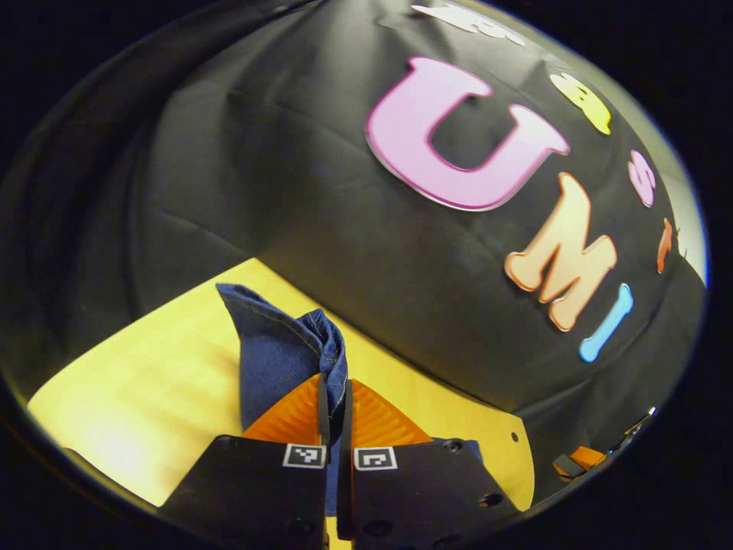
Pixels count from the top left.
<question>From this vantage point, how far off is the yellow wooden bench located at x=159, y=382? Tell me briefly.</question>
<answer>The yellow wooden bench located at x=159, y=382 sits 17.7cm from the camera.</answer>
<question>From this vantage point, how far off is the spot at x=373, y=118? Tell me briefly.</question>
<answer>The spot at x=373, y=118 sits 31.7cm from the camera.</answer>
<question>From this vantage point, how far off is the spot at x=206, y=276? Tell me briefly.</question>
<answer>The spot at x=206, y=276 sits 49.2cm from the camera.</answer>
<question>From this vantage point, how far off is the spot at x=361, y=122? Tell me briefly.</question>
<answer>The spot at x=361, y=122 sits 32.4cm from the camera.</answer>
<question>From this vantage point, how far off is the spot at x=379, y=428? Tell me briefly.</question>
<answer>The spot at x=379, y=428 sits 8.2cm from the camera.</answer>
